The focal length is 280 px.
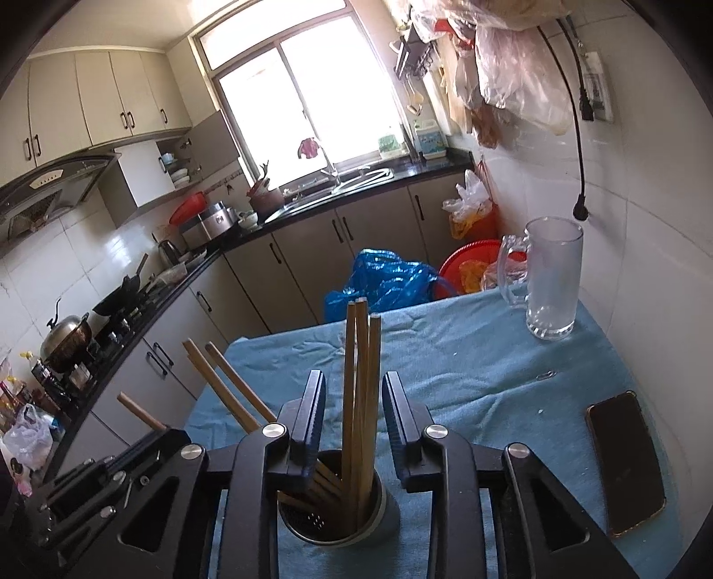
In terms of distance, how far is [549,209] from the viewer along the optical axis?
0.540 metres

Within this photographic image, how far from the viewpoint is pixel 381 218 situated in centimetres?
127.8

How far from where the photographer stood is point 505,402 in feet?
0.891

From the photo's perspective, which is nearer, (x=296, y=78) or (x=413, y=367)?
(x=413, y=367)

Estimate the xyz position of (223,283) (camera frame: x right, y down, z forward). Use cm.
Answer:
(-73.2, -13.9, 144.9)

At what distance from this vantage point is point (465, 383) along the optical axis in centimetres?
31.9

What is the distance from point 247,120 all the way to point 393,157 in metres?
1.118

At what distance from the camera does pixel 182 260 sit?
1469mm

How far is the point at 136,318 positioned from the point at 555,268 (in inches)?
56.19

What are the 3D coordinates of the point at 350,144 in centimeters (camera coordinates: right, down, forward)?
(-0.7, -111.0, 161.6)

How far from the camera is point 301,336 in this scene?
1.737 ft

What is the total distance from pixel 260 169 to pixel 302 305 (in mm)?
1089

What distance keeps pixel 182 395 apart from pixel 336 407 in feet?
3.305

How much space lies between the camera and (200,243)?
1.416 meters

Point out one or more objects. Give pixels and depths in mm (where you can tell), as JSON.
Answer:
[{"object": "cloth", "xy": [446, 348], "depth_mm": 382}, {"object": "phone", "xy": [624, 463]}, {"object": "glass mug", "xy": [553, 285]}, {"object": "paper clip", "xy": [546, 375], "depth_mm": 271}, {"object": "cup", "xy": [379, 499], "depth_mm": 157}]

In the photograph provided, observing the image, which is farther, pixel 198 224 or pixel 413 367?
pixel 198 224

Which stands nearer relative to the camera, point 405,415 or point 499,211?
point 405,415

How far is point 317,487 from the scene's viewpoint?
0.185 metres
